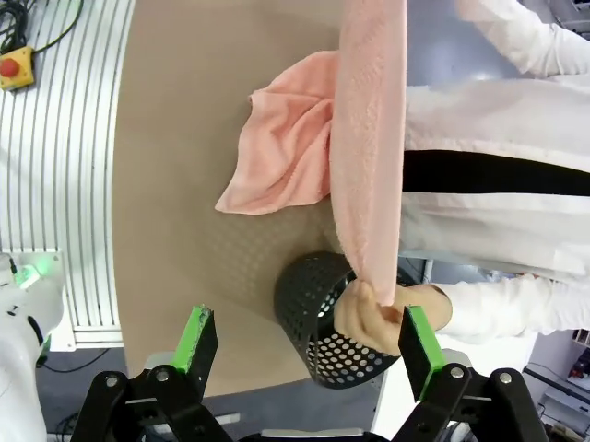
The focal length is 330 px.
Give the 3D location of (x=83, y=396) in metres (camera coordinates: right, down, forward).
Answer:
(-1.105, 0.881, 1.317)

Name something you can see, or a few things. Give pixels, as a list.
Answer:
- basket (318,322)

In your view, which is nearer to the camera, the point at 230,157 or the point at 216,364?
the point at 230,157

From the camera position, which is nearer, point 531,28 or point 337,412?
point 531,28

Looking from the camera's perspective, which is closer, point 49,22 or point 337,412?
point 49,22

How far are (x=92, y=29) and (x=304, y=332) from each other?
2.480 ft

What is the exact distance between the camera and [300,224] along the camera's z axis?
2.216 ft

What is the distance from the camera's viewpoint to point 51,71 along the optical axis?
52.1 centimetres

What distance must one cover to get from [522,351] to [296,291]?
1.522m

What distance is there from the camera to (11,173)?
0.519 metres

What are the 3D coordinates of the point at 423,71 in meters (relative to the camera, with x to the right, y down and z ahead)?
(0.815, -0.996, 1.864)

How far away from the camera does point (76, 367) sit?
123.6 centimetres

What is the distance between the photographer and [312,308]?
1.660 feet

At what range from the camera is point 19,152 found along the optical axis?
1.713ft

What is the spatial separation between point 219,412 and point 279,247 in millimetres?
1464

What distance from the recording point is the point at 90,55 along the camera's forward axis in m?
0.554

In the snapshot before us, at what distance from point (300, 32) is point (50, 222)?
66.3cm

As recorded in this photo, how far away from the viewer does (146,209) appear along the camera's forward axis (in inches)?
21.31
